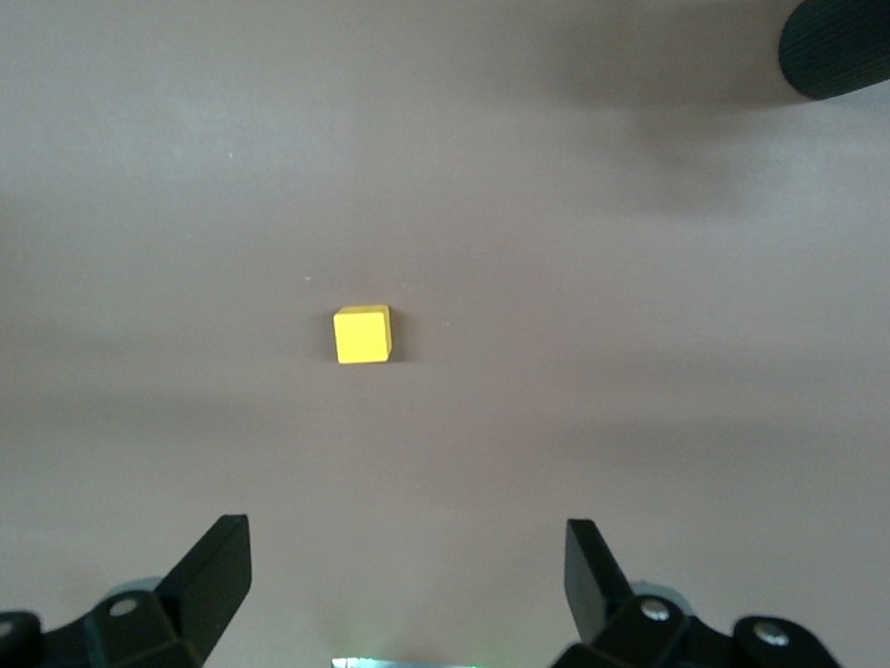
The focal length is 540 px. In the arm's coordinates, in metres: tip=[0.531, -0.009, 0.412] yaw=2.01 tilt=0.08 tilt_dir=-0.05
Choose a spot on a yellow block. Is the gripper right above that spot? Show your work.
Yellow block: pixel (363, 334)
Spot straight below the gripper: (448, 320)
Gap right in the picture ~ -0.082 m
Gap up in the picture ~ -0.005 m
Picture right, in the arm's axes = (cos(yaw), sin(yaw)) = (cos(2.01), sin(2.01)) = (-0.425, 0.905)
Picture up, in the arm's axes = (-sin(yaw), cos(yaw)) = (-0.905, -0.425)
Move = gap right * picture right + gap up * picture up = -0.082 * (-0.425, 0.905) + (-0.005) * (-0.905, -0.425) = (0.039, -0.072) m
New position = tip + move = (0.531, -0.009) + (0.039, -0.072) = (0.570, -0.081) m
Distance to move = sqrt(0.039**2 + (-0.072)**2) = 0.082 m
Lined up (within 0.02 m)? 0.082 >= 0.02, so no
